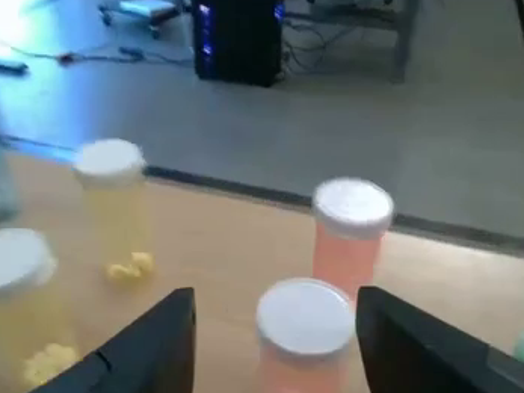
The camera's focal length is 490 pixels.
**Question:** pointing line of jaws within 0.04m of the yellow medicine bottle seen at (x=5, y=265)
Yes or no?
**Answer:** no

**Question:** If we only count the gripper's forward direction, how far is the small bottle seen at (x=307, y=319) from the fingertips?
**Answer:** around 0.015m

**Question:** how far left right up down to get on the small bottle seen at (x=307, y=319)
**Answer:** 0.007m right; 0.013m down

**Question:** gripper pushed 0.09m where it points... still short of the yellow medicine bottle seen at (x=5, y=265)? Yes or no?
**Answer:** no

